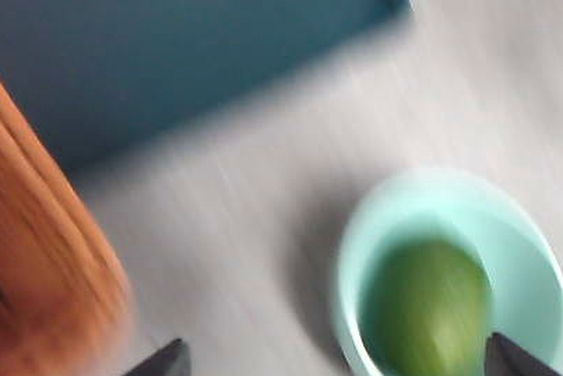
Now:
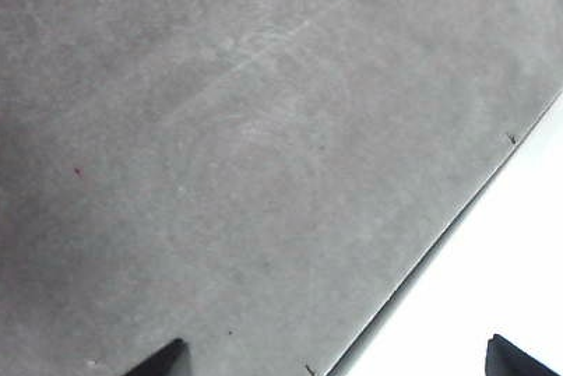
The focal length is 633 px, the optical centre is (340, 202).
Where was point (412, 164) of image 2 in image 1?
hidden
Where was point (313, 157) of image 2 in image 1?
hidden
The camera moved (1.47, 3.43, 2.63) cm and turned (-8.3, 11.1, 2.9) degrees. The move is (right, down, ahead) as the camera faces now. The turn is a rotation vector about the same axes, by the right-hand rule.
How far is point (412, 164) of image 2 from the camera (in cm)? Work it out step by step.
Same point in image 1: hidden, so can't triangulate
Depth by eye ≈ 37.8 cm
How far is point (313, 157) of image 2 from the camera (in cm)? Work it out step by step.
Same point in image 1: hidden, so can't triangulate
Depth by eye ≈ 34.2 cm
